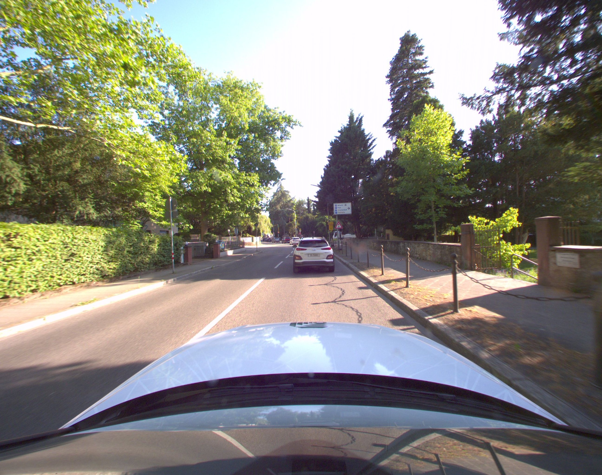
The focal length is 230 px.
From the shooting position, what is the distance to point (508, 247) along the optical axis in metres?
9.81

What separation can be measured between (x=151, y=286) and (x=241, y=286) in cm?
346

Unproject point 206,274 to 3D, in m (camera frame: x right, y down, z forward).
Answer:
(-4.68, 1.78, 10.70)

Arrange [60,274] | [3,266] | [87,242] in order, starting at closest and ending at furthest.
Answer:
[3,266]
[60,274]
[87,242]

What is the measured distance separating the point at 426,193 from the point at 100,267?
17.6m

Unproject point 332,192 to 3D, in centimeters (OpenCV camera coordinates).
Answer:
(350, -548, 2843)

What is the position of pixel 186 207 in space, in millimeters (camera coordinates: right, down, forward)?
(-9940, -2400, 18867)

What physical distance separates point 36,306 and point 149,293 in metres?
2.28

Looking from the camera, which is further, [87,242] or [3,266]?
[87,242]

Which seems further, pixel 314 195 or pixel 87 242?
pixel 314 195

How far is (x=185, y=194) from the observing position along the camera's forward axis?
20159 millimetres

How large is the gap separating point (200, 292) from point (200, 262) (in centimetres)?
1021

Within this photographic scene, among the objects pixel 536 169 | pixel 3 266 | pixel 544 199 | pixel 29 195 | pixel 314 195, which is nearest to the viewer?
pixel 3 266

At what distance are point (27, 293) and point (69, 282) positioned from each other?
1263 mm

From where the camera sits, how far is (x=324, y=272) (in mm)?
9711

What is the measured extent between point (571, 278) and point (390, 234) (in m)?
24.3

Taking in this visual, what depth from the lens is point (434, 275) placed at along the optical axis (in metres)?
7.19

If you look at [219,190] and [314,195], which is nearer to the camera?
[219,190]

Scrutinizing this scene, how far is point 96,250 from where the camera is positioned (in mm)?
7879

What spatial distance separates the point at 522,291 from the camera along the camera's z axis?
16.3 feet

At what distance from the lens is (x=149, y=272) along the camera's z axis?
34.6 feet

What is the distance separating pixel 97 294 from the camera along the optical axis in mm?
6640

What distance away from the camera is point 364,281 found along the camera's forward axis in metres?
7.53
